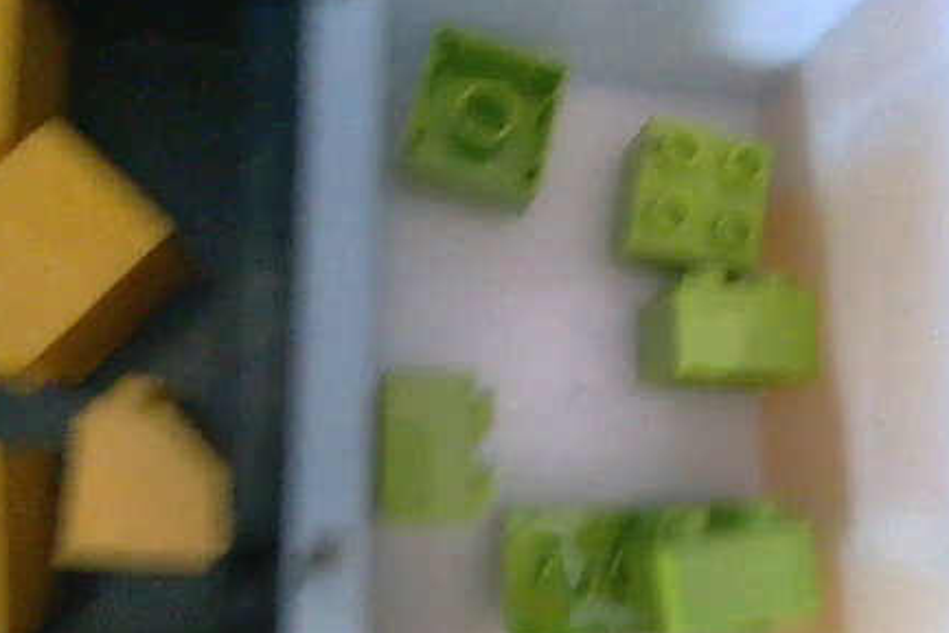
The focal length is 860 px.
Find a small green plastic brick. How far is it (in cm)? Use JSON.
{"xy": [487, 95], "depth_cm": 19.2}
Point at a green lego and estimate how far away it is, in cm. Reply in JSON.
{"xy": [435, 412], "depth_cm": 17.4}
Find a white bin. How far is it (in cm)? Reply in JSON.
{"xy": [814, 20], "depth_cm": 18.6}
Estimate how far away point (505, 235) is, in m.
0.21
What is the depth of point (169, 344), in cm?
19.6
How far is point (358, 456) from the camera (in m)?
0.13
